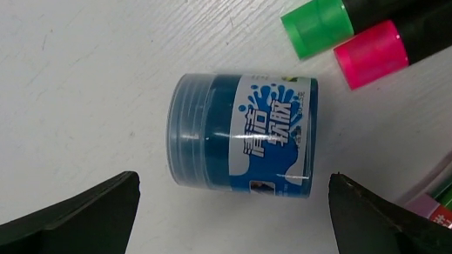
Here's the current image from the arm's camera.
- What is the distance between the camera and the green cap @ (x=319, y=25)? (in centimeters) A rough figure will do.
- 18 centimeters
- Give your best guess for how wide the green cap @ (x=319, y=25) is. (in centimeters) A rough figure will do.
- 3 centimeters
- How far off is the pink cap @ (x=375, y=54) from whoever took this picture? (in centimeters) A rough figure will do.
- 18 centimeters
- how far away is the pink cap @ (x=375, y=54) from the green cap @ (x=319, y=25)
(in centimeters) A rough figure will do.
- 3 centimeters
